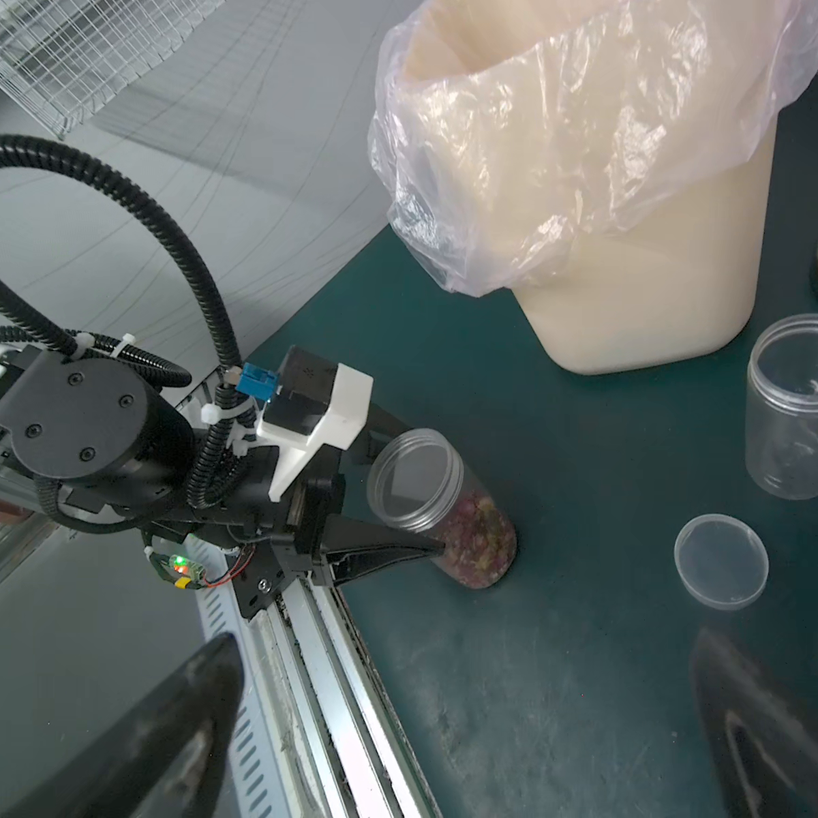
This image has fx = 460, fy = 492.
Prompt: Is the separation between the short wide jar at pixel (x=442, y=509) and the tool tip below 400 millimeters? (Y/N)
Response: Y

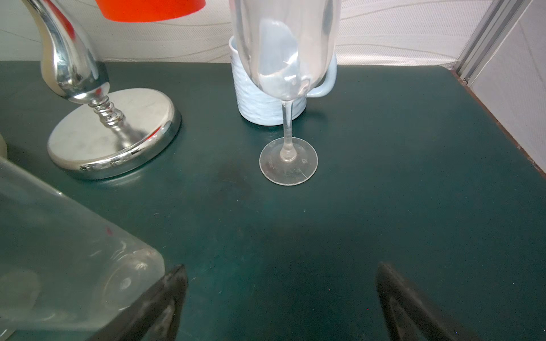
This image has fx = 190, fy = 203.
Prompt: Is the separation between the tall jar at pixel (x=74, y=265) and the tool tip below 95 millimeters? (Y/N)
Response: N

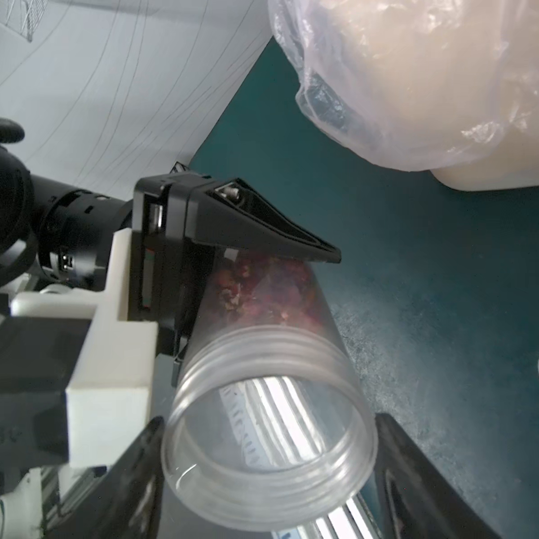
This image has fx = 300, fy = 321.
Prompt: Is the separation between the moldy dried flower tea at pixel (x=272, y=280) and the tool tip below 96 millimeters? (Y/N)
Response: Y

